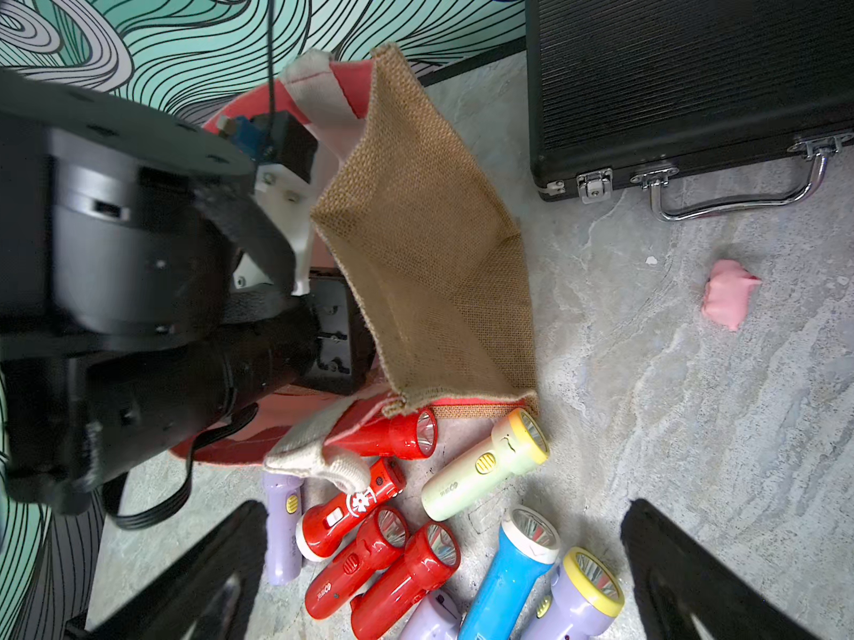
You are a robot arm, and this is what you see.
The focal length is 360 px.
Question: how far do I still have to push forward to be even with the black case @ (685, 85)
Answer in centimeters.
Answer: Looks like 26.3 centimeters.

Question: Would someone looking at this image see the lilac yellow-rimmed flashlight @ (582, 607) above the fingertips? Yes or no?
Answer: No.

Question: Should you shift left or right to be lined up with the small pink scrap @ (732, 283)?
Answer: Right!

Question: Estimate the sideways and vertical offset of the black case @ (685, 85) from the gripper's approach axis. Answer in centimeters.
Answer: Move the gripper 19.1 centimeters right and 11.3 centimeters up.

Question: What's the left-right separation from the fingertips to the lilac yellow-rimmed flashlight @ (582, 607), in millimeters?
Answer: 105 millimeters right, approximately.

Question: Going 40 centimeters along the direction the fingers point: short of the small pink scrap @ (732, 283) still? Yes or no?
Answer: No

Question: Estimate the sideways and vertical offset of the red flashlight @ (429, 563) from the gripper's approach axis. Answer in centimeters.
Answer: Move 0.7 centimeters left and 23.2 centimeters down.

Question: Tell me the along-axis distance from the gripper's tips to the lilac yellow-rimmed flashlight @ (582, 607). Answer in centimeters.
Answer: Close to 8.3 centimeters.

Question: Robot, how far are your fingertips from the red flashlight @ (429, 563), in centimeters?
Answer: About 26.5 centimeters from the red flashlight @ (429, 563).

